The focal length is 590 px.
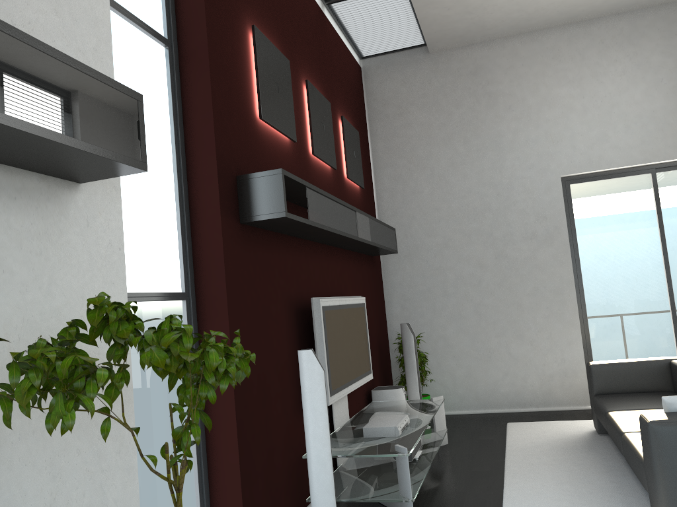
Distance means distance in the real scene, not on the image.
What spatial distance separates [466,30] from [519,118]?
121 cm

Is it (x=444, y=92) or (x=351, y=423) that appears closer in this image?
(x=351, y=423)

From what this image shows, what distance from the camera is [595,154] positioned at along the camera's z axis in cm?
680

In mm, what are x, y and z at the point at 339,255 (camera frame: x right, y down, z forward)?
(10, 22, 5668)

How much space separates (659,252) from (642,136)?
52.3 inches

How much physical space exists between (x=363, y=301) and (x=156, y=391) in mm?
2889

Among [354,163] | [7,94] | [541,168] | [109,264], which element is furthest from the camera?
[541,168]

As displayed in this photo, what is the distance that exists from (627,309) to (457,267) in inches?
77.2

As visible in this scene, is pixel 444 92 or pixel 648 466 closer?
pixel 648 466

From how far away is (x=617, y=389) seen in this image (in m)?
5.38

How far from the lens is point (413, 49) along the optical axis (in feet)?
24.6

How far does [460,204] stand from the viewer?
7208 mm

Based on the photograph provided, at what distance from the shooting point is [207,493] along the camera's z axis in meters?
3.28

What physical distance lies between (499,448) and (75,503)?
413 centimetres

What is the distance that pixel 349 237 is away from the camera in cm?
495

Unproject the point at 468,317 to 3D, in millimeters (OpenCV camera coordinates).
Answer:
(1572, 772, 7096)

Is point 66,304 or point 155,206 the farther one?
point 155,206

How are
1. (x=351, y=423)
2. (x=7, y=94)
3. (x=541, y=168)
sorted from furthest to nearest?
(x=541, y=168), (x=351, y=423), (x=7, y=94)

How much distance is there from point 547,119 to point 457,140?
1061mm

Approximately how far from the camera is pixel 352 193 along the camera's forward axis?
6426 millimetres

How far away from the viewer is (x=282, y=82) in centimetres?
452

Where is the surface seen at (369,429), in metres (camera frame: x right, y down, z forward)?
(0.23, 1.30, 4.34)

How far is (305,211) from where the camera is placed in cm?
486
